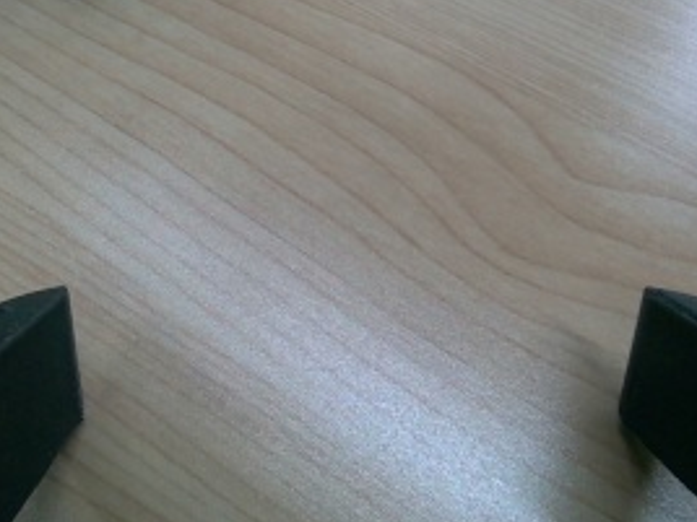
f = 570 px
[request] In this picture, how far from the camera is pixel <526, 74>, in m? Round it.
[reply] Approximately 0.14 m.
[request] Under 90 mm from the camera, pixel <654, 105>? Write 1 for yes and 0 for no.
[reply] 0
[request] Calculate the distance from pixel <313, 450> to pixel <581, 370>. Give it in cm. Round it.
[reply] I get 5 cm.
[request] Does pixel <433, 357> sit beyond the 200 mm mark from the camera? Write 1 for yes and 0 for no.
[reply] 0
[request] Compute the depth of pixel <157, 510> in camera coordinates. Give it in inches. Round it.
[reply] I'd say 3 in.
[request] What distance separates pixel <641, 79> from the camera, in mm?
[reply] 138 mm, roughly.
